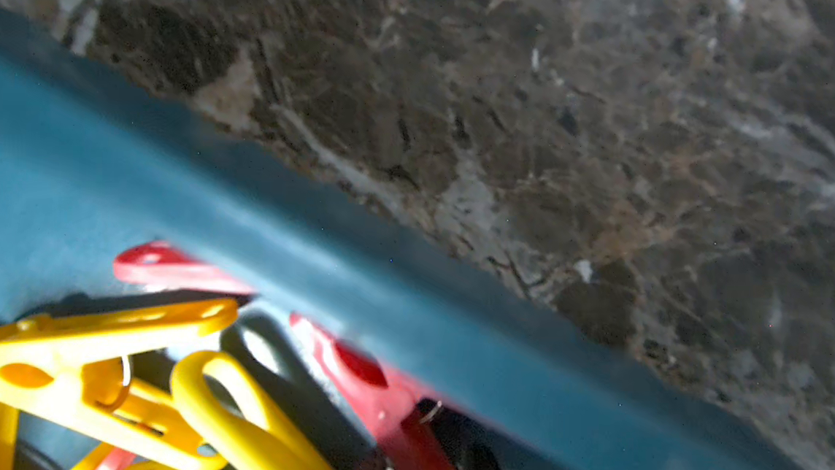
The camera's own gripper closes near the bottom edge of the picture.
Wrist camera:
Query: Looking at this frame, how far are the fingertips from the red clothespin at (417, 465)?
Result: 1 millimetre
